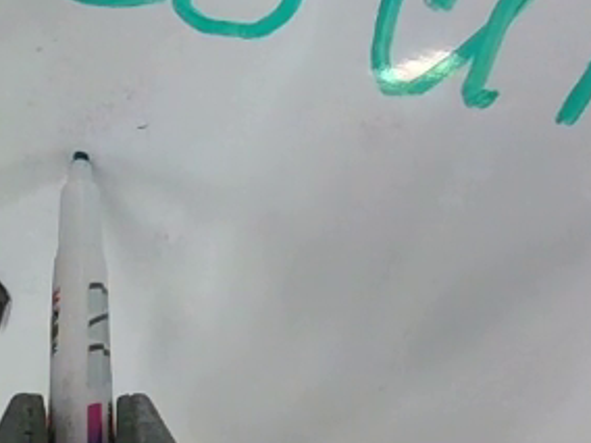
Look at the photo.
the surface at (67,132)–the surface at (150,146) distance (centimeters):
1.7
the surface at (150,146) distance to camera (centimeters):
17.7
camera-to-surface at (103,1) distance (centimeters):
15.7
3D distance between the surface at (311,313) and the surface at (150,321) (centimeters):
3.7
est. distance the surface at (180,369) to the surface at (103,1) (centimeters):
9.6
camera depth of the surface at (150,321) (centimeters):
20.7
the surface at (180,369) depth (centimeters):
21.8
